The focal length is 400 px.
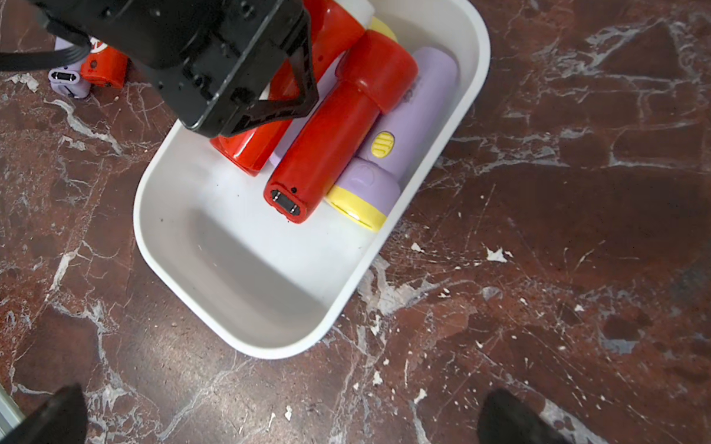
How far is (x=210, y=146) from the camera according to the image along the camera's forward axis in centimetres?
30.1

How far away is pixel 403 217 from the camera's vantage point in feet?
0.992

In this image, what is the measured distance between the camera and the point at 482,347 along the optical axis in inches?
11.28

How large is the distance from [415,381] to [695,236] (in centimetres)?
18.5

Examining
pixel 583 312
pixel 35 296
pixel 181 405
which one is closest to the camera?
pixel 583 312

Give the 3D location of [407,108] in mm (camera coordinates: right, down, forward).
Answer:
(32, -71, 269)

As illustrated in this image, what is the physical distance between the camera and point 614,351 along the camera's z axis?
0.278 m

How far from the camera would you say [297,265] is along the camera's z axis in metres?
0.305

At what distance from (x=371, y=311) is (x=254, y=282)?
0.090 m

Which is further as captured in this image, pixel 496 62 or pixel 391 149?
pixel 496 62

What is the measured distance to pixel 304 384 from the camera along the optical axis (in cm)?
29.5

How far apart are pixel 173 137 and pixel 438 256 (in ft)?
0.667

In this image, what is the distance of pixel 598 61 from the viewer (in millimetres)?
300

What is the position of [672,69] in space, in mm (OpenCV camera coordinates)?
(200, -94, 294)

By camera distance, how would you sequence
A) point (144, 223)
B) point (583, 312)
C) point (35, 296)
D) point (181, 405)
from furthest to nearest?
point (35, 296), point (181, 405), point (583, 312), point (144, 223)

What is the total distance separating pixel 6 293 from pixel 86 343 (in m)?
0.110

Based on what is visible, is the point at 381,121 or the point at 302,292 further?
the point at 302,292

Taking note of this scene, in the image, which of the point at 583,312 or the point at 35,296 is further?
the point at 35,296

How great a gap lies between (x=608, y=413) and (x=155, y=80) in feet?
0.994

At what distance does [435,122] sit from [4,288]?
1.369ft

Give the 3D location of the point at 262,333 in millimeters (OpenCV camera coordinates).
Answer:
(-63, 67, 261)

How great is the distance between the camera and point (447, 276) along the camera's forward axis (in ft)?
0.965

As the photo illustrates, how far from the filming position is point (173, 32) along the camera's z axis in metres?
0.138
